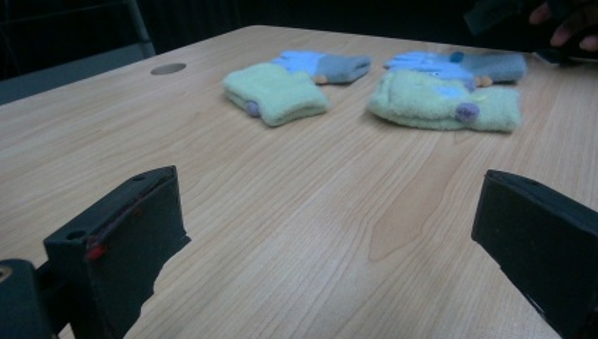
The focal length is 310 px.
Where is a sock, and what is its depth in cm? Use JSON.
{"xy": [279, 95], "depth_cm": 27.5}
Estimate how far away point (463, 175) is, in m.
0.20
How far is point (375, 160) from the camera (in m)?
0.22
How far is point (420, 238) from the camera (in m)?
0.16
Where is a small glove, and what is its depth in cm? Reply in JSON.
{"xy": [487, 68], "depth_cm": 30.3}
